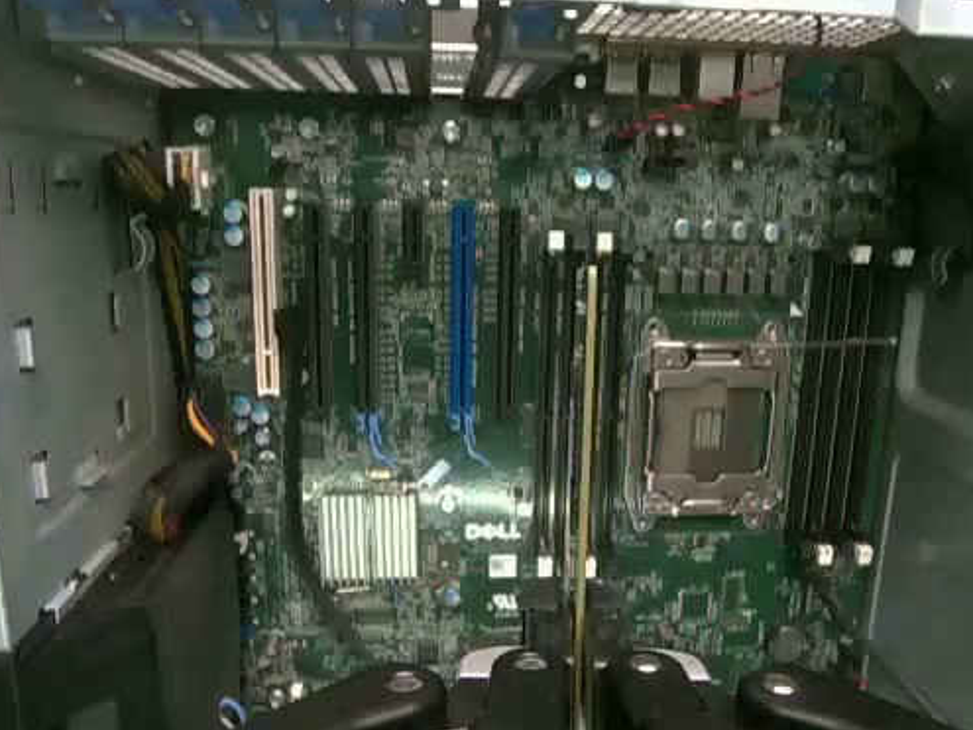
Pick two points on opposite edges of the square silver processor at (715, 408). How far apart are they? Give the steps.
True size ≈ 8.3 cm
Edges: (714, 513), (716, 340)
Size in the image = √((716 − 714)² + (513 − 340)²) = 173 px
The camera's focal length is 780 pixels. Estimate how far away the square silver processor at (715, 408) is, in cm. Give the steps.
Distance from the camera = focal length × true size / size in the image = 780 × 8.3 / 173 = 37.4 cm
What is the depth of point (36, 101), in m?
0.220
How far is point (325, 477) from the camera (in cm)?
35.0
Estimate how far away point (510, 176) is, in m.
0.343
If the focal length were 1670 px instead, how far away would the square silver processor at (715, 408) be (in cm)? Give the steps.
Distance from the camera = focal length × true size / size in the image = 1670 × 8.3 / 173 = 80.1 cm
